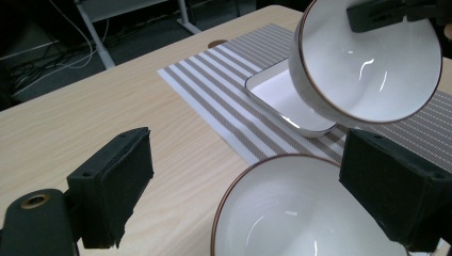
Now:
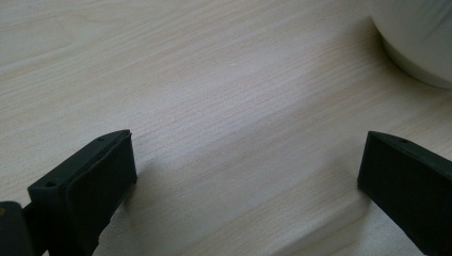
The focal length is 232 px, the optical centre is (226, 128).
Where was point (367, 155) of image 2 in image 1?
on the gripper
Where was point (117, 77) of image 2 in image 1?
out of view
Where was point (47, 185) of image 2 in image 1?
on the gripper
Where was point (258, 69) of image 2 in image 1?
out of view
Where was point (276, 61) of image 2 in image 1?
out of view
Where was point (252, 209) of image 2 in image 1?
out of view
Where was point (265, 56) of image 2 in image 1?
out of view
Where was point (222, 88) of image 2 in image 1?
out of view
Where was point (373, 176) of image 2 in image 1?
on the gripper
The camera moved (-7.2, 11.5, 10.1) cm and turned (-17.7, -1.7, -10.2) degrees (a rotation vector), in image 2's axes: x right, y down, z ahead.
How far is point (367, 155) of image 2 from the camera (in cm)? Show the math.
Same point in image 1: it moves with the camera, so can't triangulate
Depth ≈ 8.1 cm
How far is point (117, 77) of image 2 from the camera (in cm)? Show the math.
Same point in image 1: out of view, so can't triangulate
Depth ≈ 12.1 cm
